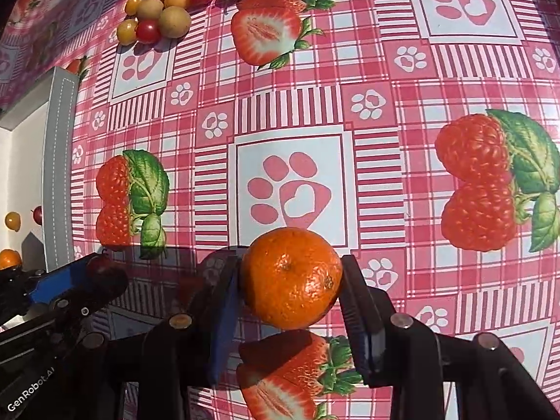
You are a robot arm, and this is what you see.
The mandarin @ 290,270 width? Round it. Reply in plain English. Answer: Looks like 4 centimetres.
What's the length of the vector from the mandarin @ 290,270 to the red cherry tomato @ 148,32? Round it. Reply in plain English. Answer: Around 22 centimetres.
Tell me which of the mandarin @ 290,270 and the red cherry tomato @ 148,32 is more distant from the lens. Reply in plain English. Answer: The red cherry tomato is further.
